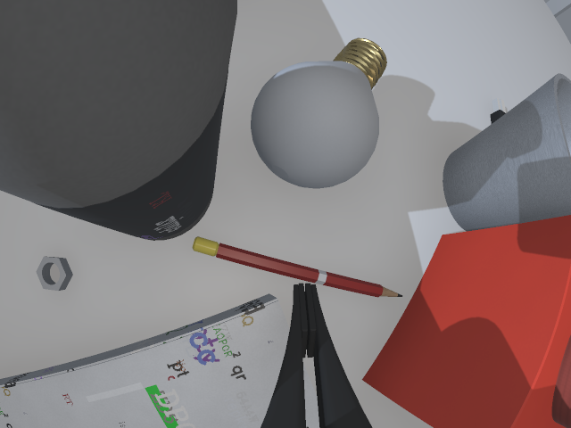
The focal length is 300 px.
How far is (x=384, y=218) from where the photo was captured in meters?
0.168

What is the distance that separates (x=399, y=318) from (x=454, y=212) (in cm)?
7.9

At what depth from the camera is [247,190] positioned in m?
0.150

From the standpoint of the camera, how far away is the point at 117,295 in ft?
0.413

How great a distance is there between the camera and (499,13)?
0.896 feet

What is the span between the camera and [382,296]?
0.156m

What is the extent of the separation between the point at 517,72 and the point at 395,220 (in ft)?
0.914

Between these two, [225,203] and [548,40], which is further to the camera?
[548,40]

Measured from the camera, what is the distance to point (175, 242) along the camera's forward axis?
0.137 metres

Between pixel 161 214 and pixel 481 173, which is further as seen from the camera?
pixel 481 173

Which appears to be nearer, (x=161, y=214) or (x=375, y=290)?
(x=161, y=214)

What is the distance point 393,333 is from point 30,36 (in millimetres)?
185

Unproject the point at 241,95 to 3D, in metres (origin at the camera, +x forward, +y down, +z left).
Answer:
(0.157, -0.066, 0.024)

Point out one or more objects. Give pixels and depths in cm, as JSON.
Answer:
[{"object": "pencil", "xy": [289, 268], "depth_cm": 14.3}, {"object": "nut", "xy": [46, 276], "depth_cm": 11.3}, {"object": "cup", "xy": [533, 166], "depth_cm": 10.6}, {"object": "bulb", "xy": [320, 117], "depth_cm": 10.4}, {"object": "box", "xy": [492, 325], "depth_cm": 10.1}, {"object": "bottle", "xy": [78, 101], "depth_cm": 2.3}]

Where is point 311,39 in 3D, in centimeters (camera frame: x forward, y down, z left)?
(17.6, -11.6, -1.9)

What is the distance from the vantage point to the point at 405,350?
13.8cm

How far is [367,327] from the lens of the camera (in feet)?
0.512

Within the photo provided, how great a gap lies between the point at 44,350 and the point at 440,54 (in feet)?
1.143
